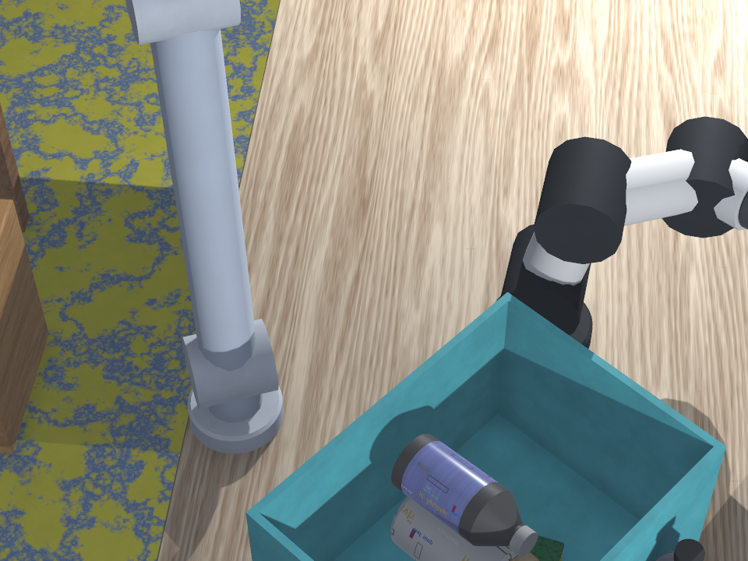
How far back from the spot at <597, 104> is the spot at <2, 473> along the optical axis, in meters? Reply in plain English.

With the spot at <597, 104> set to zero depth, the spot at <2, 473> sits at 0.64 metres.

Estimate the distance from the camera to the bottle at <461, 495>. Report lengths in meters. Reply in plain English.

Measured from the camera, the bottle at <461, 495> is 1.62 metres away.

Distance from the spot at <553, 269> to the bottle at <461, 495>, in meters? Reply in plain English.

Taking depth into account, the bottle at <461, 495> and the spot at <553, 269> are 0.35 metres apart.

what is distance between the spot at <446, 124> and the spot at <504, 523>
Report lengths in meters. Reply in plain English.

The segment joining the spot at <446, 124> and the spot at <504, 523> has a length of 0.80 metres.

